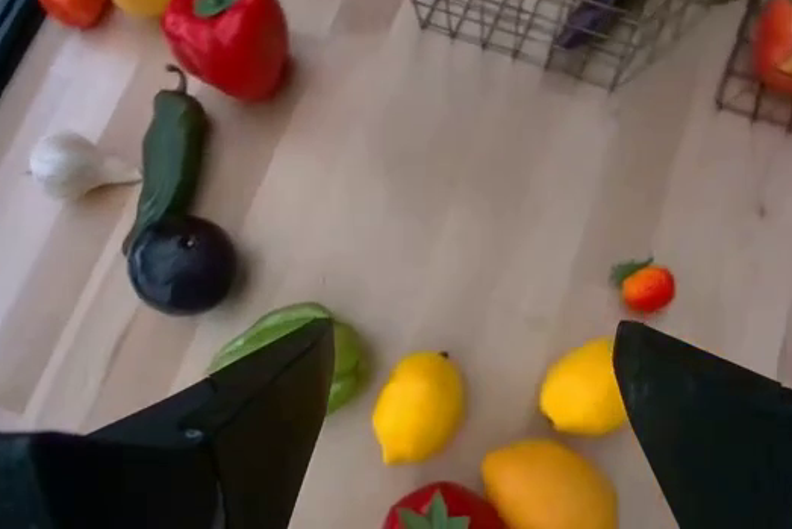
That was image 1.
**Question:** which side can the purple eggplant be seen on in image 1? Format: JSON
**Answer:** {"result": "right"}

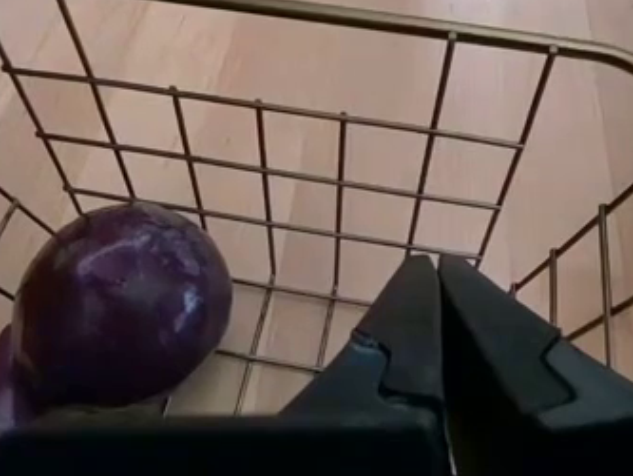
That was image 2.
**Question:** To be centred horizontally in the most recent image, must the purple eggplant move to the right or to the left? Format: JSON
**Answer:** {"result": "right"}

